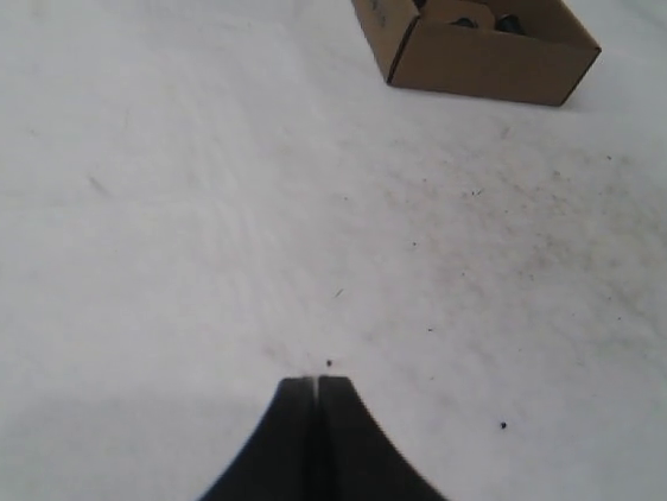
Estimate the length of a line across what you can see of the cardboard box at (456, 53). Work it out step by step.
Real size ~ 16.0 cm
Opposite edges: (373, 53), (599, 53)
Apparent size = 599 - 373 = 226 px
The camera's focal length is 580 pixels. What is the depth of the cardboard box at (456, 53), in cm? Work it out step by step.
Distance from the camera = focal length * real size / apparent size = 580 * 16.0 / 226 = 41.1 cm
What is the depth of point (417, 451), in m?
0.234
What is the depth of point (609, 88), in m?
0.490
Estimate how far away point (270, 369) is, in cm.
24.0
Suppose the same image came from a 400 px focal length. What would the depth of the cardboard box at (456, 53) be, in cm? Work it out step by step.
Distance from the camera = focal length * real size / apparent size = 400 * 16.0 / 226 = 28.3 cm
